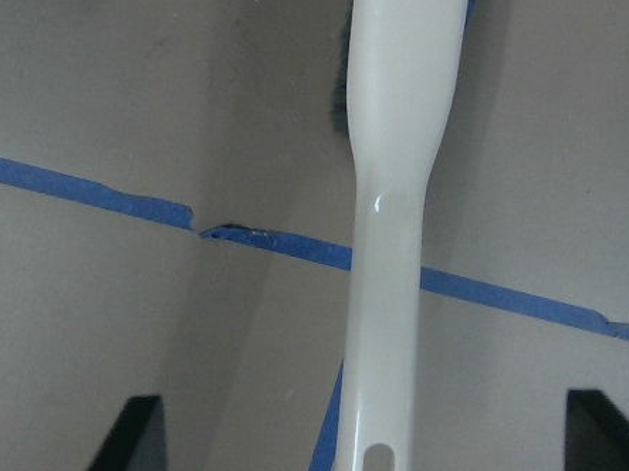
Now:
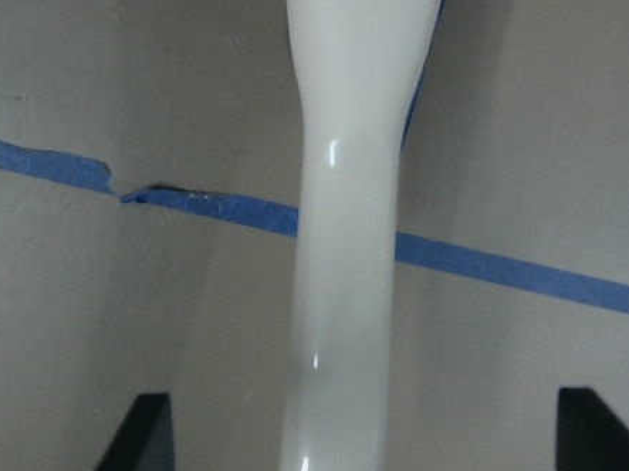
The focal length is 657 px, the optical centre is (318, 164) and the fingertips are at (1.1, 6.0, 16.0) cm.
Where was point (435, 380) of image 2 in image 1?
[435, 381]
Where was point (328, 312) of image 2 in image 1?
[371, 327]
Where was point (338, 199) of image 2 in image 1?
[380, 239]
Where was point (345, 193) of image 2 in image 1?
[386, 235]
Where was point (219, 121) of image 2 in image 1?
[277, 176]
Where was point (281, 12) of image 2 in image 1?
[329, 97]
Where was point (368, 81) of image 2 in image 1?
[403, 153]
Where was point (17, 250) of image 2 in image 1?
[115, 272]
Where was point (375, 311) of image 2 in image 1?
[406, 326]
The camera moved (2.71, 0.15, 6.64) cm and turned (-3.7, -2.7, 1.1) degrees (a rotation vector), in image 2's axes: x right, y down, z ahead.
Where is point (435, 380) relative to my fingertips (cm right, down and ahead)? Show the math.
Match in image 1: (435, 381)
Lens distortion: small
Without the rotation = (435, 381) rotated by (3.7, 2.7, -1.1) degrees = (468, 334)
Disparity in y = 334 - 380 = -46 px
Pixels from centre = 334 - 164 = 170 px
Depth = (focal length × move down - pixels from centre × move ahead) / disparity = (657 × 0.15 - 170 × 6.64) / (-46) = (98.55 - 1128.8) / (-46) = -1030.25 / (-46) = 22.4 cm
Right of the camera = (x - centre x) × depth / focal length = (435 - 318) × 22.4 / 657 = 4.0 cm
Down from the camera = (y - centre y) × depth / focal length = (380 - 164) × 22.4 / 657 = 7.4 cm
Offset = (right, down, depth) - fingertips = (4.0, 7.4, 22.4) - (1.1, 6.0, 16.0) = (2.9, 1.4, 6.4) cm
Between the fingers? no
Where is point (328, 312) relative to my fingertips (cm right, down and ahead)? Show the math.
Match in image 1: (371, 327)
Lens distortion: small
Without the rotation = (371, 327) rotated by (3.7, 2.7, -1.1) degrees = (404, 282)
Disparity in x = 404 - 328 = 76 px
Pixels from centre = 404 - 318 = 86 px
Depth = (focal length × move right - pixels from centre × move ahead) / disparity = (657 × 2.71 - 86 × 6.64) / 76 = (1780.47 - 571.04) / 76 = 1209.43 / 76 = 15.9 cm
Right of the camera = (x - centre x) × depth / focal length = (328 - 318) × 15.9 / 657 = 0.2 cm
Down from the camera = (y - centre y) × depth / focal length = (312 - 164) × 15.9 / 657 = 3.6 cm
Offset = (right, down, depth) - fingertips = (0.2, 3.6, 15.9) - (1.1, 6.0, 16.0) = (-0.9, -2.4, -0.1) cm
Between the fingers? no
